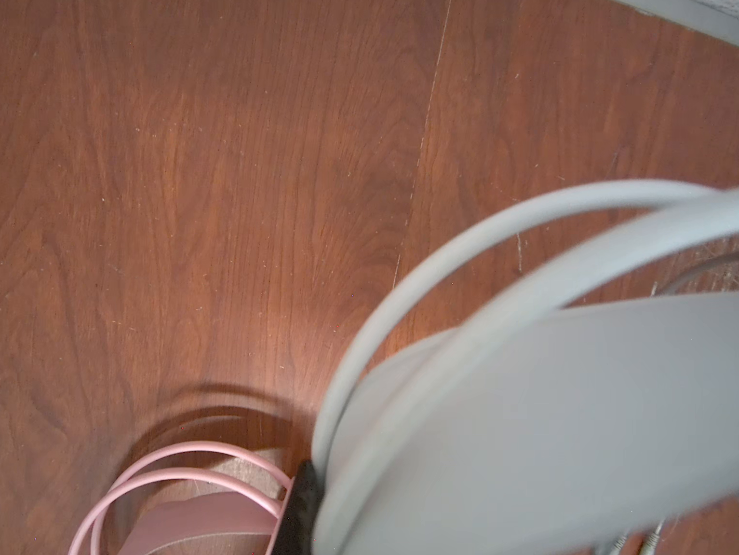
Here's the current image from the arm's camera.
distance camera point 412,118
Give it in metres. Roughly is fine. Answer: About 0.26m
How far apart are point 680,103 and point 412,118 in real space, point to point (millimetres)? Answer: About 239mm
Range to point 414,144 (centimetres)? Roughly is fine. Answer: About 26cm
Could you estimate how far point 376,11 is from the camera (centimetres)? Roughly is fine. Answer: About 24cm
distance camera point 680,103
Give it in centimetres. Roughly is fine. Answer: About 32cm
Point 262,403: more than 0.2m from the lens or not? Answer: Yes
